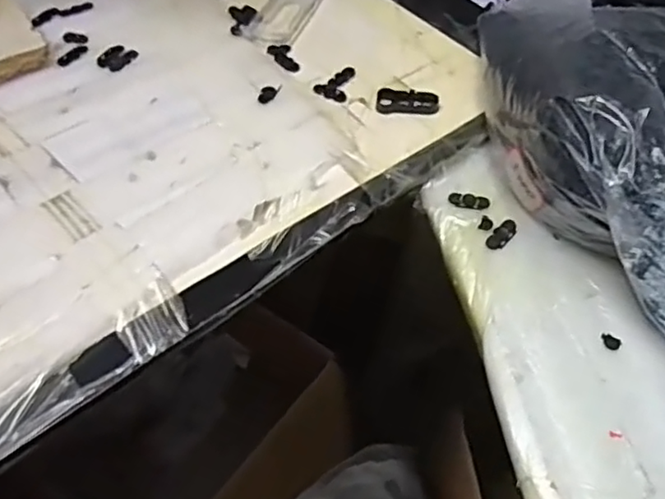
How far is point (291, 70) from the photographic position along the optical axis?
0.54 m

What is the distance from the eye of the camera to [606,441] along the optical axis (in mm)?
336

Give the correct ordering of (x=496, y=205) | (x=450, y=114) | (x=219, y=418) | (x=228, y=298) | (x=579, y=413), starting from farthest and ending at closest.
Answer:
(x=219, y=418) → (x=450, y=114) → (x=496, y=205) → (x=228, y=298) → (x=579, y=413)

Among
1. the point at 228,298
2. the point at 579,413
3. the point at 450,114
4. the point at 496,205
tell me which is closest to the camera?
the point at 579,413

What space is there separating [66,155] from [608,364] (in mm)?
397

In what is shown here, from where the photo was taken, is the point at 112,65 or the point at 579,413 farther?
the point at 112,65

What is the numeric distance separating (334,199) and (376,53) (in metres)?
0.18

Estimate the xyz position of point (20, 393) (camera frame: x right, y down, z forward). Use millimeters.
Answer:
(-163, 75, 361)

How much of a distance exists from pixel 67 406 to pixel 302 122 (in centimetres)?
25.4

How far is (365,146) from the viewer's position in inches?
18.77

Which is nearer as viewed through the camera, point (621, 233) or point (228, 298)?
point (621, 233)

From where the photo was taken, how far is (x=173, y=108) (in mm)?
503

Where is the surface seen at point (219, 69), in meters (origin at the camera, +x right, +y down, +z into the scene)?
(-0.094, -0.153, 0.531)

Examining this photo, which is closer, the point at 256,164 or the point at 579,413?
the point at 579,413

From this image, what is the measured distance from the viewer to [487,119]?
18.71 inches

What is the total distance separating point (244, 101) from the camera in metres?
0.50

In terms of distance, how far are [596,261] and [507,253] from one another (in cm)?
6.3

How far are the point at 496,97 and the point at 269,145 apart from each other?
0.18m

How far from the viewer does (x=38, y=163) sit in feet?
1.54

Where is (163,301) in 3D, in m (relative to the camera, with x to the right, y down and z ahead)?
(-0.100, 0.030, 0.397)

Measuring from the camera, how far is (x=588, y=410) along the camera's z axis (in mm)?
347

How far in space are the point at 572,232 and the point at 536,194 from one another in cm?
3.6

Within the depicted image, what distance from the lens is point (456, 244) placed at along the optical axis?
425mm
